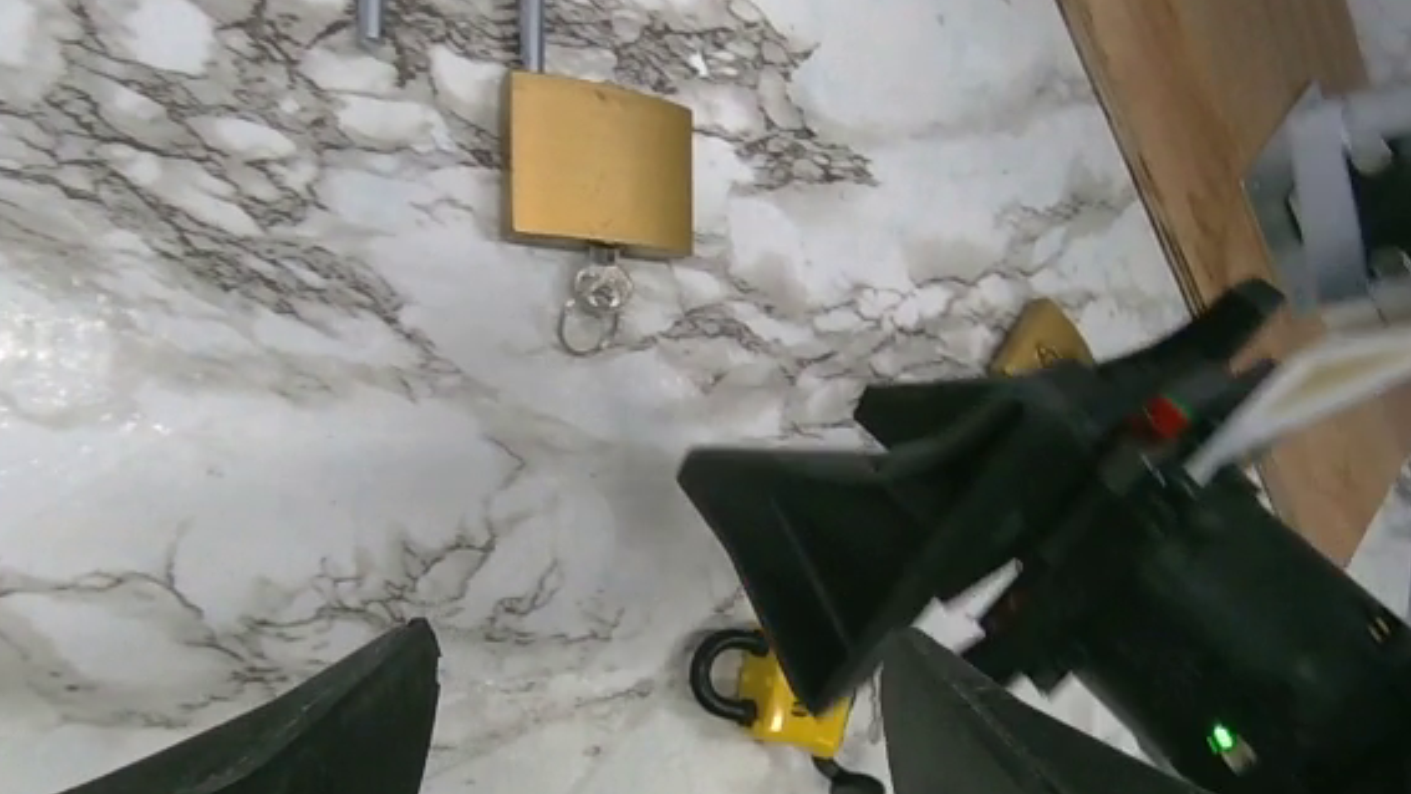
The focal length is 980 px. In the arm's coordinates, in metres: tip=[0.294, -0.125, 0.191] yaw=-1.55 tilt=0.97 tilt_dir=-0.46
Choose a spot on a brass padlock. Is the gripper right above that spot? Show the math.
Brass padlock: at (598, 155)
Spot straight below the gripper: (355, 568)
Error right in the image ≈ 0.073 m
Error up in the image ≈ 0.131 m
Image right, in the arm's axes = (cos(yaw), sin(yaw)) = (cos(-1.55), sin(-1.55)) = (0.021, -1.000)
Image up, in the arm's axes = (-sin(yaw), cos(yaw)) = (1.000, 0.021)
Move = error right × image right + error up × image up = 0.073 × (0.021, -1.000) + 0.131 × (1.000, 0.021) = (0.133, -0.070) m
Target = tip + move = (0.294, -0.125) + (0.133, -0.070) = (0.427, -0.195) m
Length of the move = √(0.133² + (-0.070)²) = 0.150 m
Lined up (within 0.02 m)? 0.150 ≥ 0.02, so no
